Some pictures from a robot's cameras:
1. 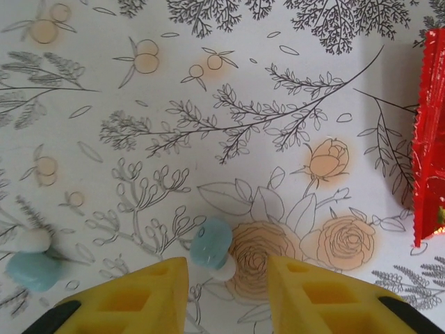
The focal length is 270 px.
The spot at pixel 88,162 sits 12.4cm from the camera.
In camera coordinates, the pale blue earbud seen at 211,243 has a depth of 11.4cm.
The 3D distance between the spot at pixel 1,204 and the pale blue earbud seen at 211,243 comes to 10.0cm.
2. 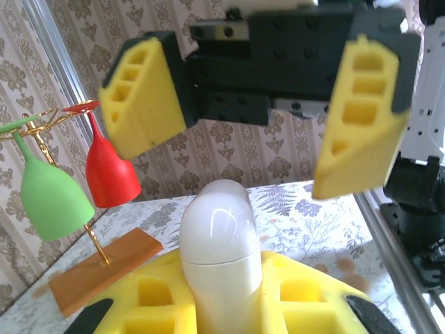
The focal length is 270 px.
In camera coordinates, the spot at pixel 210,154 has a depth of 80.0cm.
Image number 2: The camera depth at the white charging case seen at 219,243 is 6.3cm.
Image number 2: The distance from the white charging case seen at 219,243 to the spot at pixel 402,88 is 8.2cm.
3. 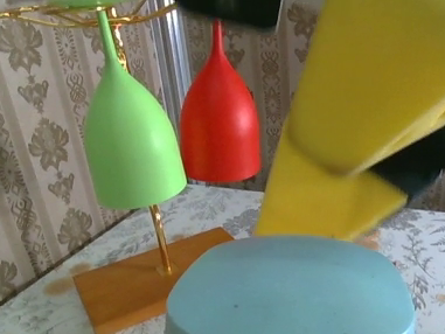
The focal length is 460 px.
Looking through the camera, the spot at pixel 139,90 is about 40.0cm away.
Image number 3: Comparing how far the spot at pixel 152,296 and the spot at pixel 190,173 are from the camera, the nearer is the spot at pixel 190,173.
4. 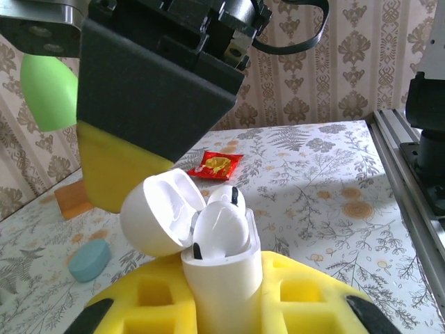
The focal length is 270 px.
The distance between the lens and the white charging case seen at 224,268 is 6.2cm.
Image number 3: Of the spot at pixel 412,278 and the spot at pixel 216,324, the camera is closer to the spot at pixel 216,324.
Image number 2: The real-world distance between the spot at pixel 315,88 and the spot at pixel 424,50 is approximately 33.6cm.
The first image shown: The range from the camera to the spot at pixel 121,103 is 12.2cm.
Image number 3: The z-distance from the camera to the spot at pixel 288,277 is 7.3cm.
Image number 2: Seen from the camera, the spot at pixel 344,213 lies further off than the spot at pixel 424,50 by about 18.3cm.
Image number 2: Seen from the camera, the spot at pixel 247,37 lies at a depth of 15.4cm.
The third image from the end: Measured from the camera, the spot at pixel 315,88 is 14.9cm away.
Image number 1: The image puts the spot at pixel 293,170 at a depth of 12.3cm.
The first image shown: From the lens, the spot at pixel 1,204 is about 12.6cm away.
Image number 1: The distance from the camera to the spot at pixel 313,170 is 12.3cm.
